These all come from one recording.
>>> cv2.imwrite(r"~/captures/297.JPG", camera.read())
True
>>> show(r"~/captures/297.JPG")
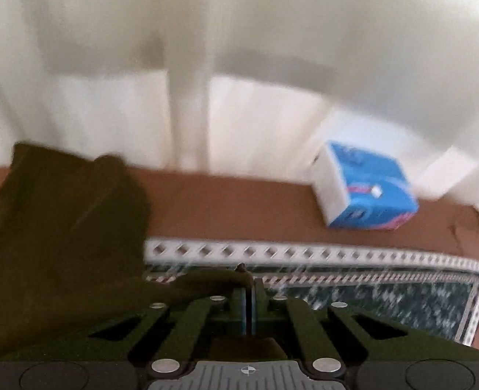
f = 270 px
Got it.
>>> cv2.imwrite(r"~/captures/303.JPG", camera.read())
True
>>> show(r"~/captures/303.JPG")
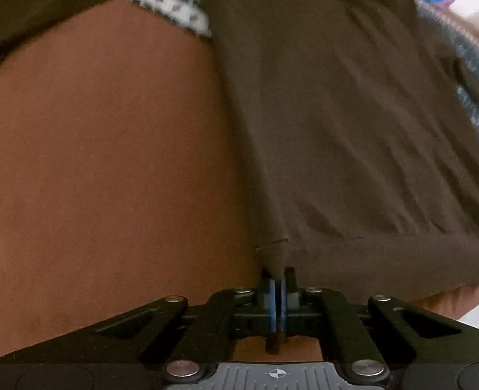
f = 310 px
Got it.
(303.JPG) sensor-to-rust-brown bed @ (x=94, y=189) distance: 18 cm.
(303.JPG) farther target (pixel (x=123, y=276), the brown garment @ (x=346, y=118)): The brown garment @ (x=346, y=118).
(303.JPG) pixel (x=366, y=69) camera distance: 29 cm.
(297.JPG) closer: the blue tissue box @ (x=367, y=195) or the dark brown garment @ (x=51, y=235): The dark brown garment.
